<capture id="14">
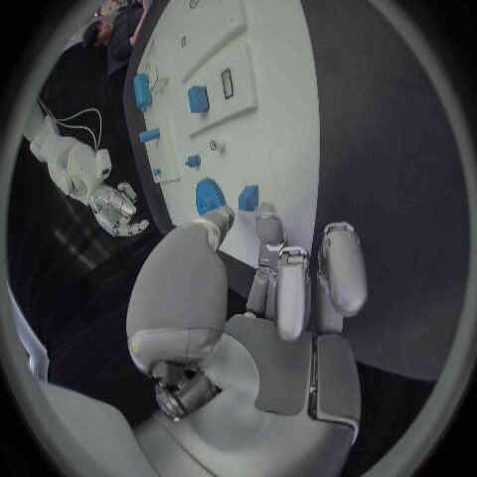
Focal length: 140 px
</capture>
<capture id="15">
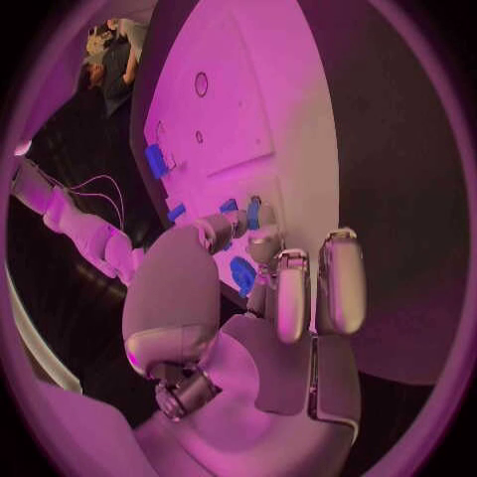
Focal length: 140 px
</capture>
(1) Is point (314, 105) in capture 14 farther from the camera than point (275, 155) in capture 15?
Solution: No
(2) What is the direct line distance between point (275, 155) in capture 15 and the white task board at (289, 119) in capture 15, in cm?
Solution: 2.7 centimetres
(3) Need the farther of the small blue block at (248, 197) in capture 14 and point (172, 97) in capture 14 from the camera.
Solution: Point (172, 97) in capture 14
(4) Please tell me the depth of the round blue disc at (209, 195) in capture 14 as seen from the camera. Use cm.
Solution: 17.8 centimetres
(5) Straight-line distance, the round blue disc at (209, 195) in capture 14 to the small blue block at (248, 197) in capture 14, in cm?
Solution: 7.2 centimetres
